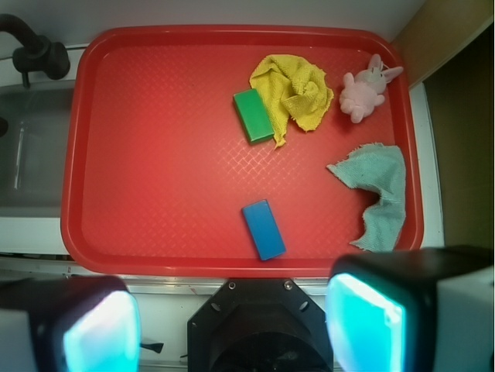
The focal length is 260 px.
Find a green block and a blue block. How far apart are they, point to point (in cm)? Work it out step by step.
Green block: at (253, 115), depth ≈ 28.7 cm
Blue block: at (263, 229), depth ≈ 27.2 cm
Offset across the image ≈ 12.6 cm
Depth offset = 28.7 - 27.2 = 1.5 cm
Total distance = √(offset across the image² + depth offset²) = √(12.6² + 1.5²) = 12.7 cm
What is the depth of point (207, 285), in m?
0.28
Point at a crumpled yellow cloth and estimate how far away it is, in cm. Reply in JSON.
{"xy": [295, 91], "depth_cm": 27.9}
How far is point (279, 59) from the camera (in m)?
0.29
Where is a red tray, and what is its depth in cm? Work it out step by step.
Position in the image: (155, 194)
Edge pixels: (67, 151), (415, 151)
Size in the image = 415 - 67 = 348 px
True size ≈ 39.7 cm
Distance from the camera = focal length × true size / size in the image = 260 × 39.7 / 348 = 29.7 cm
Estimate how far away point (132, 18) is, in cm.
29.1
